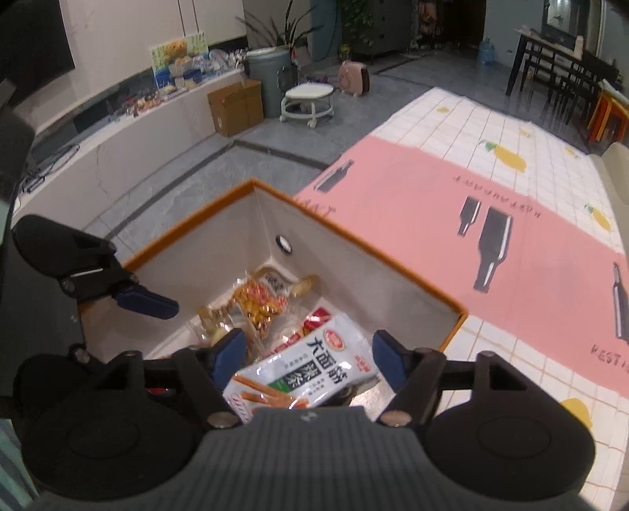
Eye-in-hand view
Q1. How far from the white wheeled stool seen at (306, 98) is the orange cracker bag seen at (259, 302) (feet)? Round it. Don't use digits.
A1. Four feet

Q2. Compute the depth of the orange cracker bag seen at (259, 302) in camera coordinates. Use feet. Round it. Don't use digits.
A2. One foot

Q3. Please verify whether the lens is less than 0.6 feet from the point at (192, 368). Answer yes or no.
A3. Yes

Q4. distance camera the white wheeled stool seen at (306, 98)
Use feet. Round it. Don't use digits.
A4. Four feet

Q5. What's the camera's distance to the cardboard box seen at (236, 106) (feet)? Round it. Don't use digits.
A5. Four feet

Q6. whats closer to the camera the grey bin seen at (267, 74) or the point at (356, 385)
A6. The point at (356, 385)

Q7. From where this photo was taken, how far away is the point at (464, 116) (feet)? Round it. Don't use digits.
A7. Two feet

